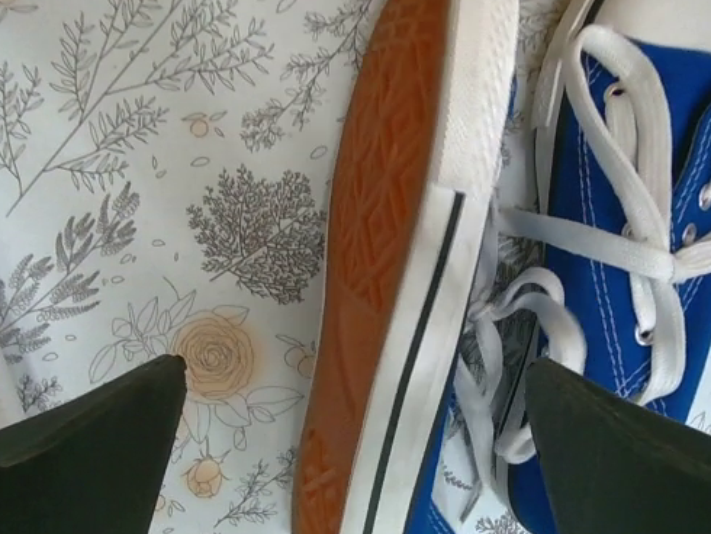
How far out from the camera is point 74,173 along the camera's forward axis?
24.8cm

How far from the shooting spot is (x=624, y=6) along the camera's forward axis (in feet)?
0.668

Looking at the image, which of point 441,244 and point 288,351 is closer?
point 441,244

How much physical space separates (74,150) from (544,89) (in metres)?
0.200

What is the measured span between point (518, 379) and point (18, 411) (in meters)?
0.225

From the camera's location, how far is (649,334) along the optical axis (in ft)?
0.625

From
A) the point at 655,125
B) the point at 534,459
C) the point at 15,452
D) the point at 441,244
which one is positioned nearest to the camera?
the point at 15,452

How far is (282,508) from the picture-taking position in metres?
0.257

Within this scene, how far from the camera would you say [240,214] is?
0.248 metres

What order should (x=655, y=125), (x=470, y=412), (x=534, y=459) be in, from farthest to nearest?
(x=470, y=412), (x=534, y=459), (x=655, y=125)

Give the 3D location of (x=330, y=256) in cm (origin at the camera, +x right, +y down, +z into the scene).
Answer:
(-1.0, -0.4, 22.4)

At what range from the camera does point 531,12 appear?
0.789 ft

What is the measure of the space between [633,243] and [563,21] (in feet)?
0.335

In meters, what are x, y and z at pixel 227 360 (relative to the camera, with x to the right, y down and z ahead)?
(-0.058, 0.042, 0.252)

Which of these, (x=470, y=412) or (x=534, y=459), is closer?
(x=534, y=459)

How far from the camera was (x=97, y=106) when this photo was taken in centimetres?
24.6

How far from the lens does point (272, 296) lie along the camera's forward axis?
250 millimetres

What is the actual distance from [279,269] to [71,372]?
0.106 metres

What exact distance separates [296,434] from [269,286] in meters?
0.069

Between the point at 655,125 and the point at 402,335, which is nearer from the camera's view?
the point at 402,335

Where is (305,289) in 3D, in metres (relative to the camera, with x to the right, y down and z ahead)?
(-0.022, 0.010, 0.250)

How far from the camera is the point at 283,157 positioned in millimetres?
246

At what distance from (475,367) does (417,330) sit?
9.9 centimetres
